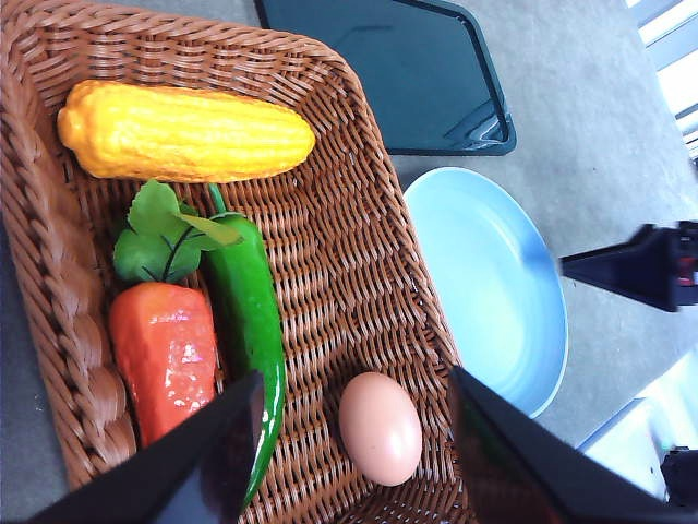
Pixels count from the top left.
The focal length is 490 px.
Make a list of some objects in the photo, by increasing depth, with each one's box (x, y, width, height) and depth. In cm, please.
- red carrot: [109, 283, 107, 163], 20.7 cm
- yellow corn: [58, 80, 257, 102], 21.2 cm
- green chili pepper: [203, 213, 83, 292], 24.3 cm
- brown egg: [339, 372, 83, 114], 26.0 cm
- brown wicker basket: [0, 0, 472, 523], 30.6 cm
- light blue plate: [405, 167, 162, 250], 43.6 cm
- dark green tray: [256, 0, 260, 155], 46.0 cm

